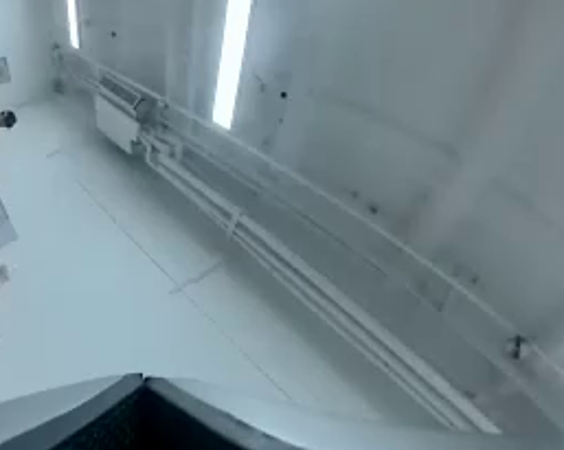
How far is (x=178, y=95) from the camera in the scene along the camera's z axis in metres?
3.442

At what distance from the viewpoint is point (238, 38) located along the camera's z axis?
6.857ft

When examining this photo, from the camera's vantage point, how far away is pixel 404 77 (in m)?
2.538

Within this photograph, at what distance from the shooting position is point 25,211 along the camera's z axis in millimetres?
2772

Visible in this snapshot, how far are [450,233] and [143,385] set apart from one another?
10.518 feet

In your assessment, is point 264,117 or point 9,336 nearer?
point 9,336

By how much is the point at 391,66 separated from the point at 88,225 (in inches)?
122.55

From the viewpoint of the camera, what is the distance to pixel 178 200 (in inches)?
141.92

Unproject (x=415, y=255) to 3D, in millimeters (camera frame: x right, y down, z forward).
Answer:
(909, 206, 2348)

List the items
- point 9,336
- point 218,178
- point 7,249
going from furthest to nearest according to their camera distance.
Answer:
point 218,178
point 7,249
point 9,336

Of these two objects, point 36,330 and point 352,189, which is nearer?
point 36,330

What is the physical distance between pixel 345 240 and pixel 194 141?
1905 millimetres

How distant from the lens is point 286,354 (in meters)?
2.782

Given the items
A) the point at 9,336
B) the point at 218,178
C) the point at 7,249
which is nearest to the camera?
the point at 9,336

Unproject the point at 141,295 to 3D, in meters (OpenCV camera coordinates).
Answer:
(-1.183, 0.637, 2.677)

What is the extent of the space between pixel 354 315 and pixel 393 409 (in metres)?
1.012

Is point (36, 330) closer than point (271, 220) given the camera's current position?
Yes

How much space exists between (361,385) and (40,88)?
591.8 centimetres

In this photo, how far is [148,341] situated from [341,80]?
2686 mm

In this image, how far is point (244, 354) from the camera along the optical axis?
2656mm

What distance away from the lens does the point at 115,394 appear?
0.079 m

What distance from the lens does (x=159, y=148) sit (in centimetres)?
328.8

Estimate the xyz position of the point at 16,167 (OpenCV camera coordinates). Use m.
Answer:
(-3.183, -0.704, 3.117)
